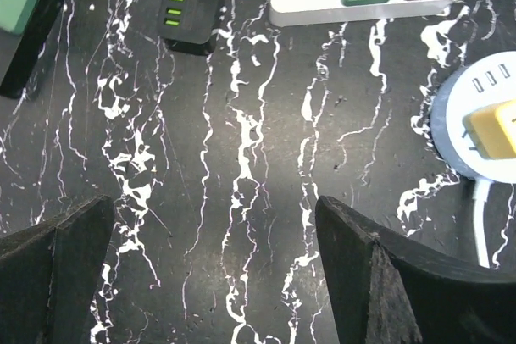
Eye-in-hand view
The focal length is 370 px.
If you stood beside the camera facing the same way as the lens, which side is the yellow cube plug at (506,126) on, left or right?
Options: left | right
Answer:
right
Which way should a virtual pan shift the view, right or left, so that the yellow cube plug drifts toward the centre?
Options: right | left
Answer:
right
Sweeping across the image from its left edge, which of the white power strip at (306,3) or the short black power strip at (191,3) would the gripper draw level with first?
Options: the short black power strip | the white power strip
Answer:
the short black power strip
If things can only be pushed leftward in the camera's view, which of the white power strip at (306,3) or the short black power strip at (191,3) should be pushed to widen the gap between them?
Options: the white power strip | the short black power strip
Answer:
the short black power strip
